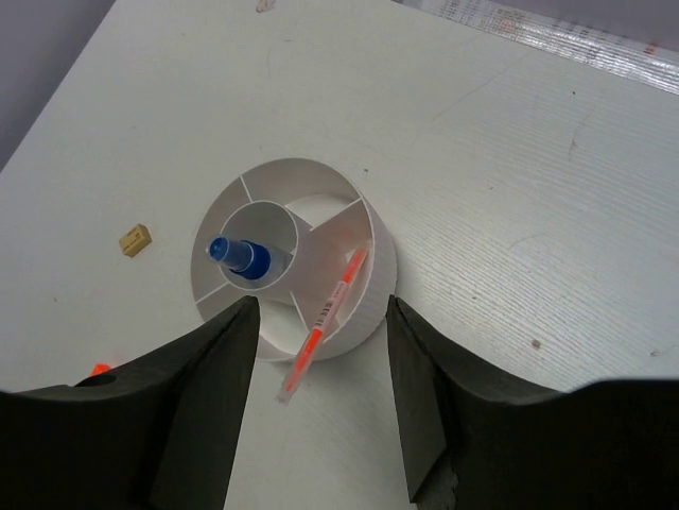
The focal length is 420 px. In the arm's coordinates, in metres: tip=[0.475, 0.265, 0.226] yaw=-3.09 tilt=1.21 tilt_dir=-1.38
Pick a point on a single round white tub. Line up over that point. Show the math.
Single round white tub: at (278, 164)
Where the gripper would land: (422, 353)
Error right in the picture ≈ -0.084 m
Error up in the picture ≈ 0.135 m
Picture right, in the arm's axes = (cos(yaw), sin(yaw)) = (cos(-3.09), sin(-3.09)) = (-0.999, -0.052)
Picture up, in the arm's axes = (-sin(yaw), cos(yaw)) = (0.052, -0.999)
Move = error right * picture right + error up * picture up = -0.084 * (-0.999, -0.052) + 0.135 * (0.052, -0.999) = (0.091, -0.130) m
Goal = tip + move = (0.475, 0.265) + (0.091, -0.130) = (0.566, 0.135) m
Length of the move = sqrt(0.091^2 + (-0.130)^2) = 0.159 m
Already lined up (within 0.02 m)? 0.159 >= 0.02, so no
